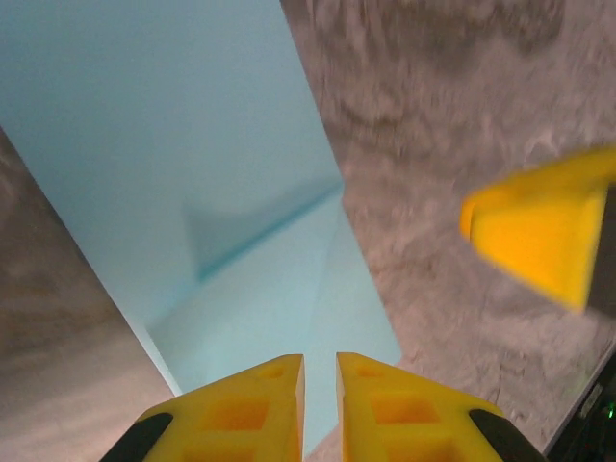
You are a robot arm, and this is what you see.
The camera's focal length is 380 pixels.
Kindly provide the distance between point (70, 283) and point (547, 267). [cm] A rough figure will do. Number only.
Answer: 14
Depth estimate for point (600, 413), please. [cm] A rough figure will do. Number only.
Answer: 33
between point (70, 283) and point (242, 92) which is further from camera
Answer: point (242, 92)
